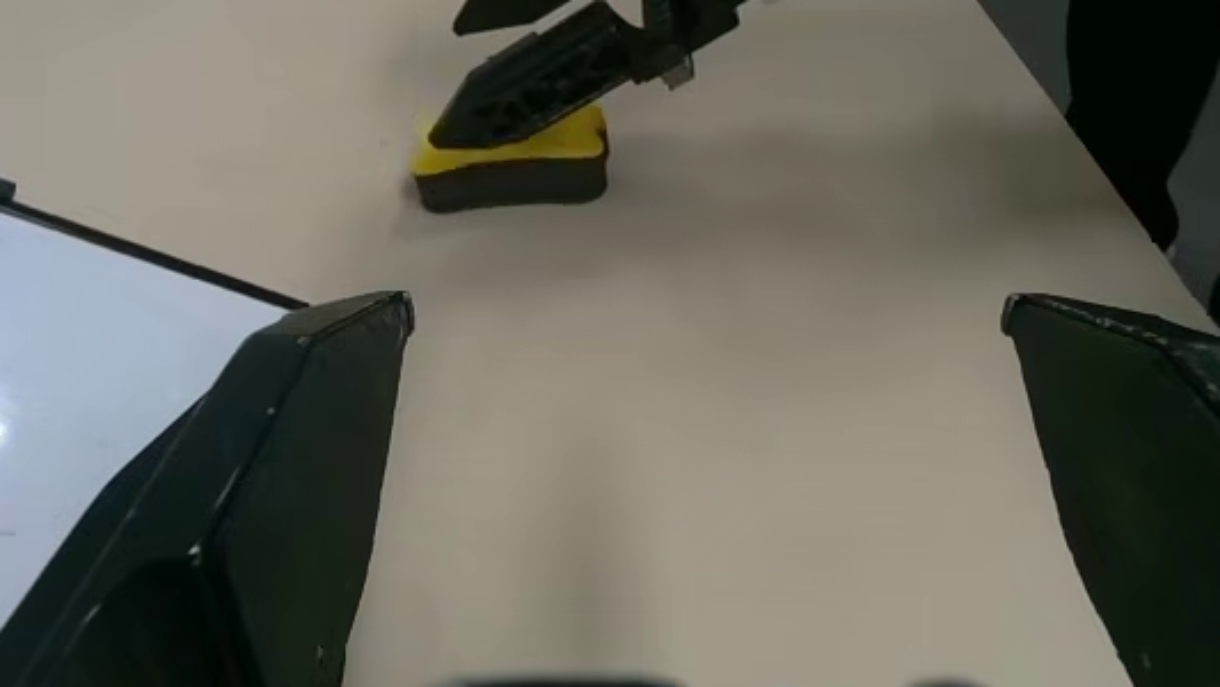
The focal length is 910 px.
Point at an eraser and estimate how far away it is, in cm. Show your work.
Pixel: (513, 163)
Opposite edges: (416, 192), (606, 150)
Size in pixels = √((606 - 416)² + (192 - 150)²) = 195 px
Actual size ≈ 7.2 cm
Depth = focal length × actual size / size in pixels = 910 × 7.2 / 195 = 33.6 cm
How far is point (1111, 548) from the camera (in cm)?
8.1
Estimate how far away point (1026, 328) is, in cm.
10.0
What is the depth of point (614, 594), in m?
0.227
